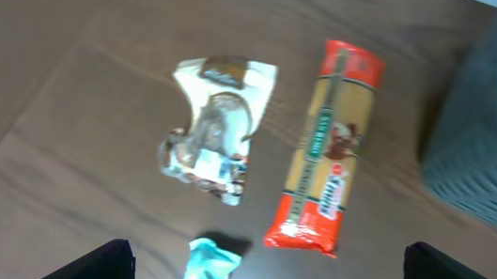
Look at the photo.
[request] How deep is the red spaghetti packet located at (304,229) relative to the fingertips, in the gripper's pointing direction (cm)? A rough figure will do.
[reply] 24 centimetres
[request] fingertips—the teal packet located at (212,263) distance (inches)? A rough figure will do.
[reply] 12 inches
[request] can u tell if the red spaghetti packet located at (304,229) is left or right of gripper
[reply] right
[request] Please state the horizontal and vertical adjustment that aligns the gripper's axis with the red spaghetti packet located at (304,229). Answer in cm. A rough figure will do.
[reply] right by 5 centimetres / down by 20 centimetres
